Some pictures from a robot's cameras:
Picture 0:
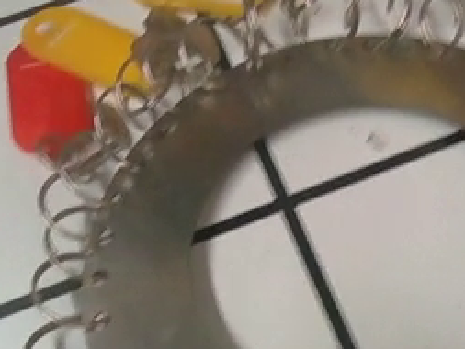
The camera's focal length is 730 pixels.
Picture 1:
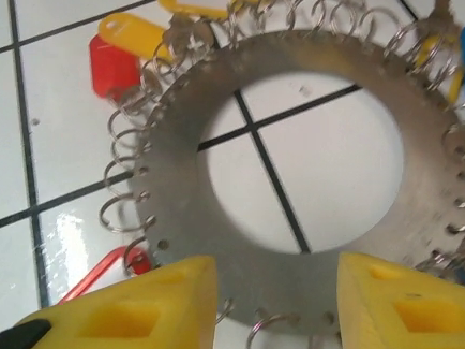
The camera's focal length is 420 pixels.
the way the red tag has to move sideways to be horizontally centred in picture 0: right.
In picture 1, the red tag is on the left.
